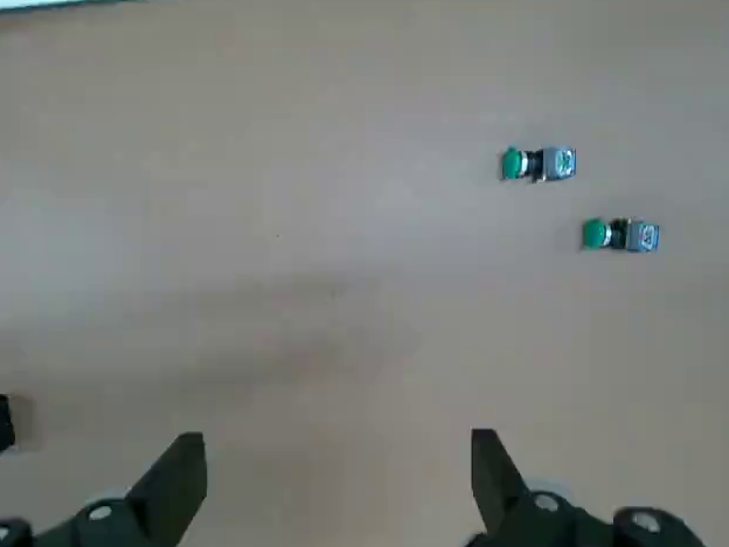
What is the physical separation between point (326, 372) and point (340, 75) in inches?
14.55

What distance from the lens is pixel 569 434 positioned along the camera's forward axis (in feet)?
1.910

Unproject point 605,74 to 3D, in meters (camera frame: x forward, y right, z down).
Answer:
(0.542, 0.292, -0.242)

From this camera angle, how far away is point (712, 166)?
54.9 centimetres

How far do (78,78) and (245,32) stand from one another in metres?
0.215

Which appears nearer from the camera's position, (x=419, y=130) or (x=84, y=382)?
(x=419, y=130)

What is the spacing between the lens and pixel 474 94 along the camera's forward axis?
0.547 m

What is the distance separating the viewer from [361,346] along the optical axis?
578 mm

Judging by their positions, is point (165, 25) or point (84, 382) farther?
point (84, 382)

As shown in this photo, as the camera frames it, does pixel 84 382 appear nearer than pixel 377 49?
No

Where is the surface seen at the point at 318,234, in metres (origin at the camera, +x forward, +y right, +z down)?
(0.566, -0.058, -0.049)

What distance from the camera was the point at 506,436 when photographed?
1.916ft

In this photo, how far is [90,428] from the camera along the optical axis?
0.595 meters

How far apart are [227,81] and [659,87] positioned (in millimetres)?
526

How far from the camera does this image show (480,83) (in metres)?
0.546

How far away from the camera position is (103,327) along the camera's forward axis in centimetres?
58.2

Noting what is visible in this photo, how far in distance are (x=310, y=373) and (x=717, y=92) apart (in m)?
0.608

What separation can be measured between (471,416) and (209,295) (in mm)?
370

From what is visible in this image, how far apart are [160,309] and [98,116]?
0.823 feet

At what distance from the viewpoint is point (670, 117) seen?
0.545 m

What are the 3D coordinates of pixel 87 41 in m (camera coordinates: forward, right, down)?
(0.551, -0.339, -0.284)
